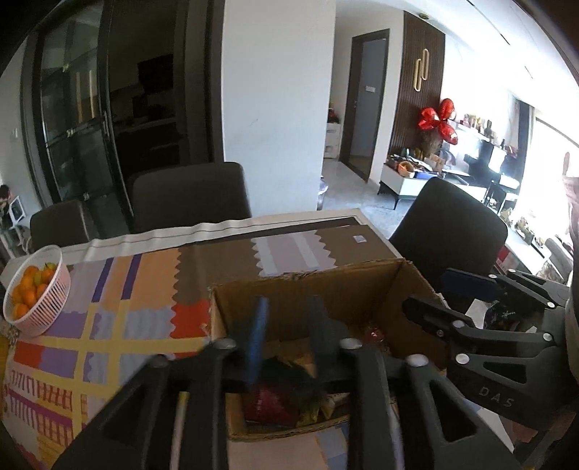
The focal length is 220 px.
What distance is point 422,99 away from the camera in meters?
1.700

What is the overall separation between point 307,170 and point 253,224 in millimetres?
891

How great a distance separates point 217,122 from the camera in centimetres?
99.7

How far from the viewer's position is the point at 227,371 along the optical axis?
0.069m

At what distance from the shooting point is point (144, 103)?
7.370 ft

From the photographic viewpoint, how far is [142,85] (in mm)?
2029

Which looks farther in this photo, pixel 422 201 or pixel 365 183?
pixel 365 183

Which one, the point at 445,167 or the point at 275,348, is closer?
the point at 275,348

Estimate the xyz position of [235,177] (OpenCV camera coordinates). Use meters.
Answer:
(-0.149, -0.201, 0.617)

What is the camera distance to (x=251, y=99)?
0.962 metres

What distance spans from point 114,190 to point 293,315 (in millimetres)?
1533

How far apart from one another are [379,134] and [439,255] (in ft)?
7.023

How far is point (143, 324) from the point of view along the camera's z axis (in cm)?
30.6

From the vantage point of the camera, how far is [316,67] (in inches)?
35.55

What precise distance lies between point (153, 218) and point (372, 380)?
680 millimetres

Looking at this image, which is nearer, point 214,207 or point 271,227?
point 271,227

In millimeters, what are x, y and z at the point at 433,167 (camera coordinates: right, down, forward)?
(1660, -885, 2011)

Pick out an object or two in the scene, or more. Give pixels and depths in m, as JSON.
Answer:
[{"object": "tablecloth", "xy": [137, 296], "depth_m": 0.350}]
